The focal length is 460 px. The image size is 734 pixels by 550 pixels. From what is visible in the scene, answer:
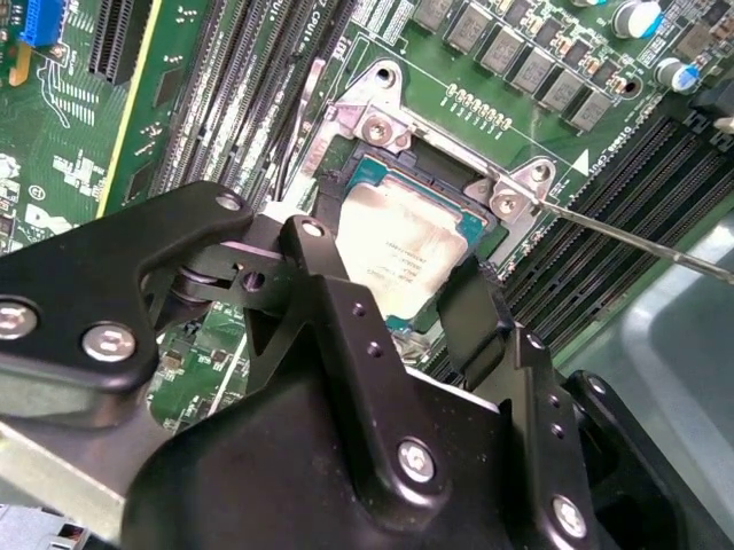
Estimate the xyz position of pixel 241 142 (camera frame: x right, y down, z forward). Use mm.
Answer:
(-37, -39, 137)

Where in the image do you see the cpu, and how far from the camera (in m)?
(396,253), 0.149 m

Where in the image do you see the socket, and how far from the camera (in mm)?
(373, 128), 131 mm

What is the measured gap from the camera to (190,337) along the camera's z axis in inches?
7.18

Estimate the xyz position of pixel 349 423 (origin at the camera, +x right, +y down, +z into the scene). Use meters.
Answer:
(-0.002, 0.022, 0.067)

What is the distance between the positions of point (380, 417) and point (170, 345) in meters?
0.14

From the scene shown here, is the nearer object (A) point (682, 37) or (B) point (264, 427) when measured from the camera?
(B) point (264, 427)

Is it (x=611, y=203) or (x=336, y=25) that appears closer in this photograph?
(x=336, y=25)

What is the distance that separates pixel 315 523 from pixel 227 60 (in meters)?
0.12

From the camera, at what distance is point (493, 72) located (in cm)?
12.1

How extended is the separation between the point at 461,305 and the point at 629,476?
0.06 metres

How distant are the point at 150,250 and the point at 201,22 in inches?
2.80

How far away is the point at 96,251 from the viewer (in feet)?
0.24

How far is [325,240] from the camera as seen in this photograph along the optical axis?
0.348ft

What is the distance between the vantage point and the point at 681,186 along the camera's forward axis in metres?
0.14

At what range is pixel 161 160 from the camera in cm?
13.8

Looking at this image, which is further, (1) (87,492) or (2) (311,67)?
(2) (311,67)

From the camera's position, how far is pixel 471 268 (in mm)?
145

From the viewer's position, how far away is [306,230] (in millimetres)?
106
